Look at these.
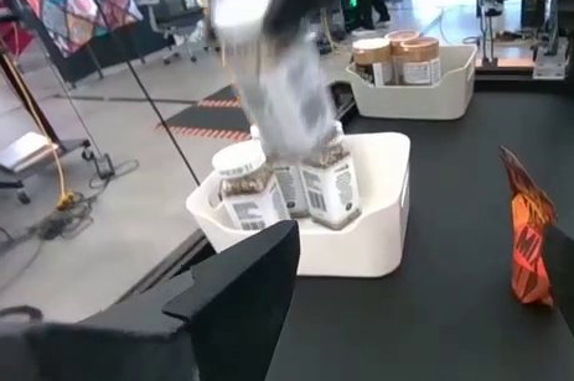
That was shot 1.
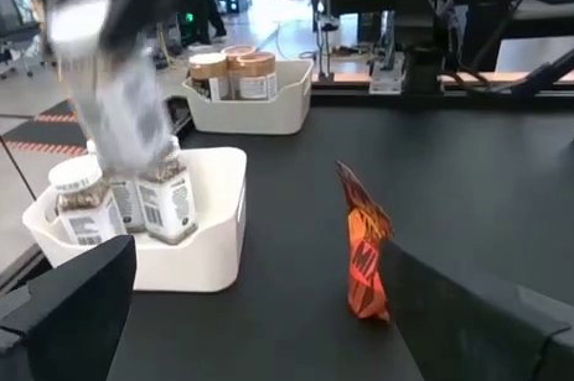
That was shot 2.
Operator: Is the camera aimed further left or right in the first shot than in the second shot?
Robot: left
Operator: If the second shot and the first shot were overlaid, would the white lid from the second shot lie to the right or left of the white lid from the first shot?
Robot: left
